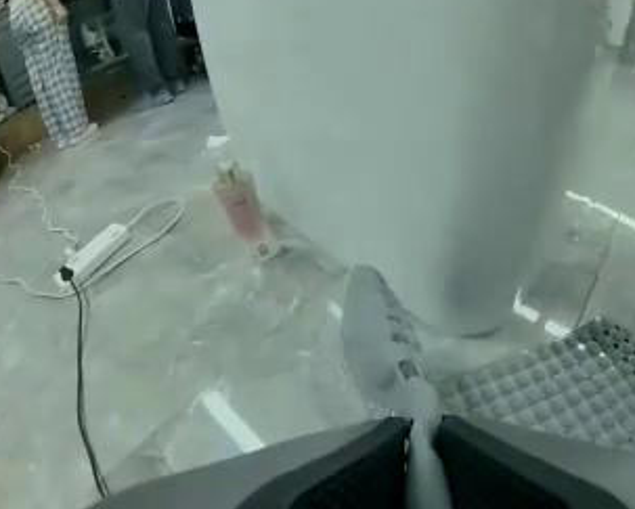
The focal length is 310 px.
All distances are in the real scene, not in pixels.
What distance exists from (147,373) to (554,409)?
63.8 centimetres

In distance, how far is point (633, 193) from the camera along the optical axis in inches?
24.04

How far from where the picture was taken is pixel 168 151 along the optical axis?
4.252 ft

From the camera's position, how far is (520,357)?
38.5 centimetres

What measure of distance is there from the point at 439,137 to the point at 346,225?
257mm

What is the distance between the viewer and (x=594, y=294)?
429 mm

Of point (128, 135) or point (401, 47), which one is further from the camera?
point (128, 135)

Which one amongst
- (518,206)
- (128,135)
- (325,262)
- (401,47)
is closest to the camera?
(401,47)

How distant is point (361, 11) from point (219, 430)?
1.780 ft

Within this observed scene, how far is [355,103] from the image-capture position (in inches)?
14.12

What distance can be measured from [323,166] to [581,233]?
1.914 feet

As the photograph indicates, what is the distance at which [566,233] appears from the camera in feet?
1.804

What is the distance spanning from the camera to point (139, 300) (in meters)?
0.666

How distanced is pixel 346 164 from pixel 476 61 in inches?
9.32

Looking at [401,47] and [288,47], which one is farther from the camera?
[288,47]

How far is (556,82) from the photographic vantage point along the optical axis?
0.211 m

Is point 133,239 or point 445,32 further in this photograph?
point 133,239

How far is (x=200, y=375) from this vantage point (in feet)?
1.644

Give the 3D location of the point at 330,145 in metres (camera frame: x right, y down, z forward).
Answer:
(0.014, -0.155, 0.445)

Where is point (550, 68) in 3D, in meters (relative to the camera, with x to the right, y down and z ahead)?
(0.189, -0.169, 0.202)

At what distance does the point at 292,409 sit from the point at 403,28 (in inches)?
18.63

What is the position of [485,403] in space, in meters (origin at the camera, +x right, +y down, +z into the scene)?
(0.214, 0.203, 0.355)

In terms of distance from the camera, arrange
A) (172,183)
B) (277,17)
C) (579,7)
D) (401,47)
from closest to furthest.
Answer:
(579,7) < (401,47) < (277,17) < (172,183)
